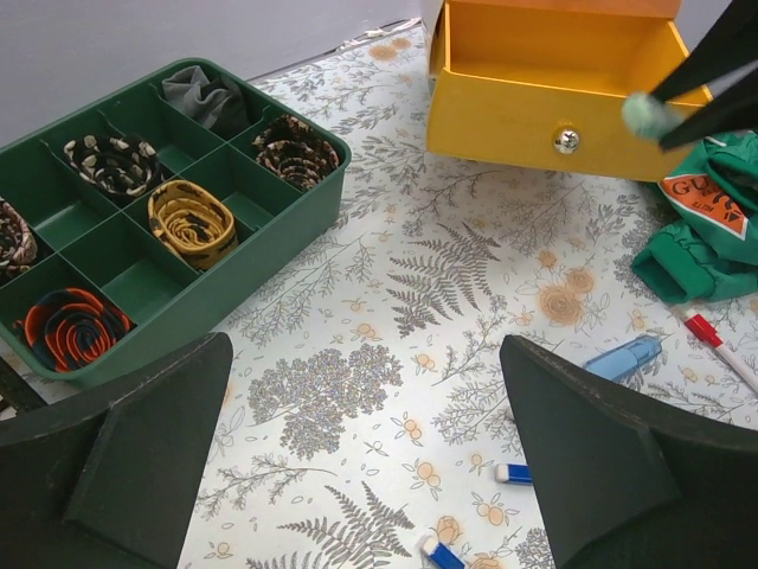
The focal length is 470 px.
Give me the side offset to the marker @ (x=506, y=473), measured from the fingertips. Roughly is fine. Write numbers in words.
one hundred six millimetres right
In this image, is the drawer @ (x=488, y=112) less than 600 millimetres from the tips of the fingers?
yes
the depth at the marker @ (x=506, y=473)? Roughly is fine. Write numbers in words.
three hundred fifty-four millimetres
